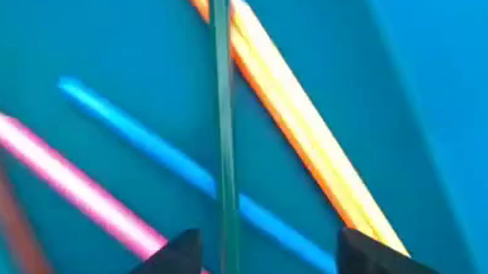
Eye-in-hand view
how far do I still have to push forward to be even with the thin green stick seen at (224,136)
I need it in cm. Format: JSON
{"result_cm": 4.4}
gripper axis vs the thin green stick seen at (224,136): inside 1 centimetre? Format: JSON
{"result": false}
